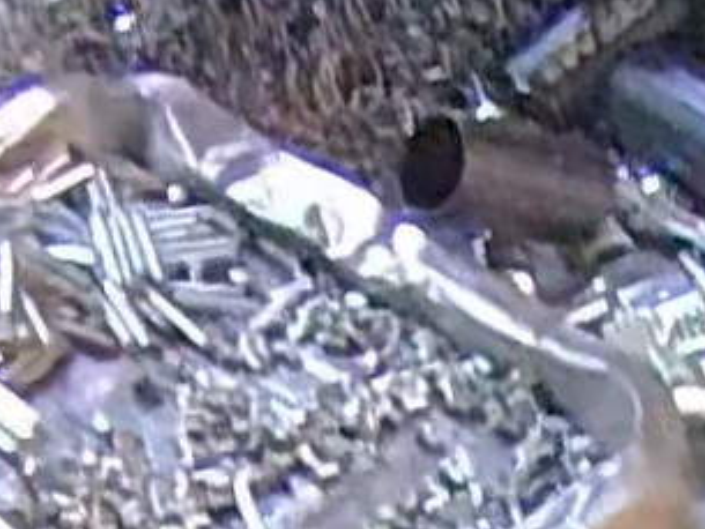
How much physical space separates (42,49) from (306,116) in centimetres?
10.2

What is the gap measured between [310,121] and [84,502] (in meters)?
0.182

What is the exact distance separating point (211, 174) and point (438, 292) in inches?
3.79

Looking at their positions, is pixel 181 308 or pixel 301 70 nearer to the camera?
pixel 181 308

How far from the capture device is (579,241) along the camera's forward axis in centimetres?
54.3

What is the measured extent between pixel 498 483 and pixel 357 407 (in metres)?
0.050

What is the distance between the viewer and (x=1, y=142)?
22.34 inches

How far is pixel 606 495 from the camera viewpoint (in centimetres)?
43.9

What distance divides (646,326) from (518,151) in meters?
0.068

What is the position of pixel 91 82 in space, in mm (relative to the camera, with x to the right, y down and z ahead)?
(-95, -66, 604)

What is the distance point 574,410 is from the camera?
482mm

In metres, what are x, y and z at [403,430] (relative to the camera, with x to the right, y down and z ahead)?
(0.014, 0.048, 0.481)

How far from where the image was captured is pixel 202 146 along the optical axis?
56.9 cm

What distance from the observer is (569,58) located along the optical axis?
582mm

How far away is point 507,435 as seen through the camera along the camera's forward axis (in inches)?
18.99

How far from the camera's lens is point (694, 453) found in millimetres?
485

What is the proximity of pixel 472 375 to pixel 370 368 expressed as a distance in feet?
0.101

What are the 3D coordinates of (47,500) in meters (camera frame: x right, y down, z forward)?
(-0.083, 0.064, 0.452)

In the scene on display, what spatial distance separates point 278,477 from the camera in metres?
0.468
